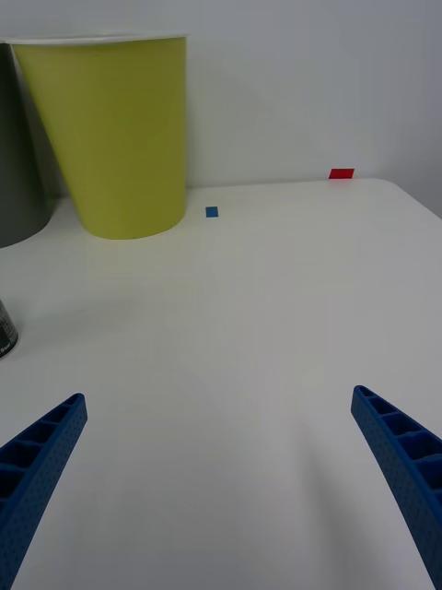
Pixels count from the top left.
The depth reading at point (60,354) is 33.0 cm.
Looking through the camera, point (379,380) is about 29.6 cm away.
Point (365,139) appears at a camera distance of 61.9 cm.
